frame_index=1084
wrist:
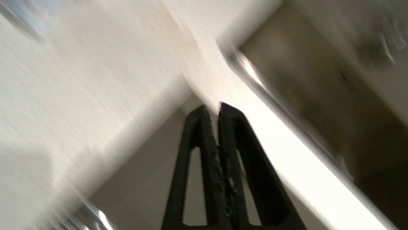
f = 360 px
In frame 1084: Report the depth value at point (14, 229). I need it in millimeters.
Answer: It's 245 mm away.
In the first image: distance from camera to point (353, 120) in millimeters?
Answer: That's 926 mm.
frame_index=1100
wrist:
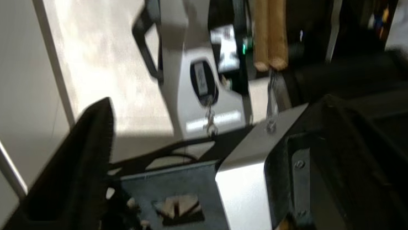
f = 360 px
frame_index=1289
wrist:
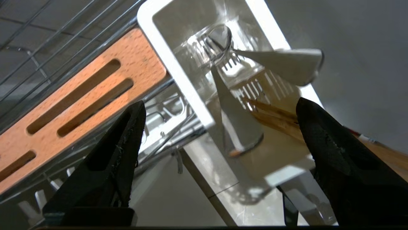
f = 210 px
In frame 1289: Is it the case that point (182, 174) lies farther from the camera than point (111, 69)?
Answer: Yes.
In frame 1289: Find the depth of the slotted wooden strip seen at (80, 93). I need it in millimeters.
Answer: Looks like 189 mm.
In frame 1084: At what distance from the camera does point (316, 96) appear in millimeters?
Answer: Point (316, 96) sits about 931 mm away.
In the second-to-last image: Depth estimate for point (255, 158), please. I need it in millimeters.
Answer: Its depth is about 357 mm.
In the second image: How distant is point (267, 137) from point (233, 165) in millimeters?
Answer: I'd say 47 mm.
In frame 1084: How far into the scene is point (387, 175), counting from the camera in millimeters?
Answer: Close to 783 mm.
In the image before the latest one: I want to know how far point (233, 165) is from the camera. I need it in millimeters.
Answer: About 361 mm from the camera.
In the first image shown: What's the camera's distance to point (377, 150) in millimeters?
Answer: Somewhere near 889 mm.
